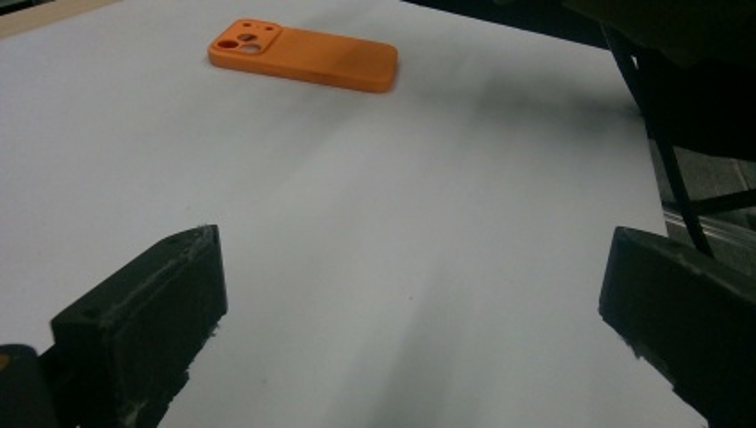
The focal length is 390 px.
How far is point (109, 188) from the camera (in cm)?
20.8
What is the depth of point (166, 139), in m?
0.24
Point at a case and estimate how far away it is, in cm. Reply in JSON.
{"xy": [304, 56], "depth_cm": 31.9}
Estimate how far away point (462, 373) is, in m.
0.17
